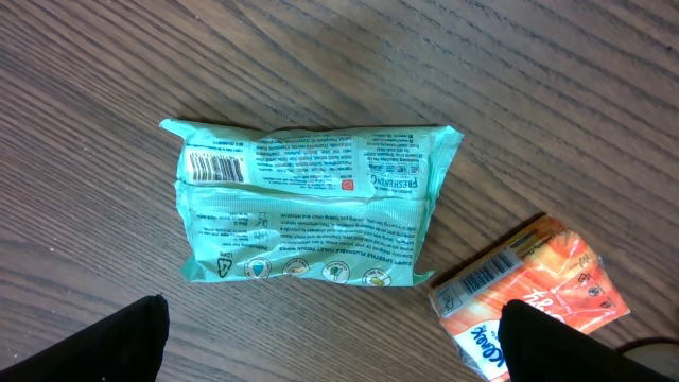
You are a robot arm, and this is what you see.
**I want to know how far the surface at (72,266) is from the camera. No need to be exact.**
Relative to the camera, the surface at (72,266) sits at a depth of 0.19 m.

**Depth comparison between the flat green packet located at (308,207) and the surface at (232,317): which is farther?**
Of the two, the flat green packet located at (308,207) and the surface at (232,317), the farther is the surface at (232,317).

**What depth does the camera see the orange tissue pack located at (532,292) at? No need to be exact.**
The depth of the orange tissue pack located at (532,292) is 0.16 m.

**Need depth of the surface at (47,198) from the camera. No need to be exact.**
In this image, the depth of the surface at (47,198) is roughly 0.18 m.

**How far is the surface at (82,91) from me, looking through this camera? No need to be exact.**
Judging by eye, the surface at (82,91) is 0.16 m from the camera.

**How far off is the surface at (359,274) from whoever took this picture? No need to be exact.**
The z-distance from the camera to the surface at (359,274) is 0.16 m.

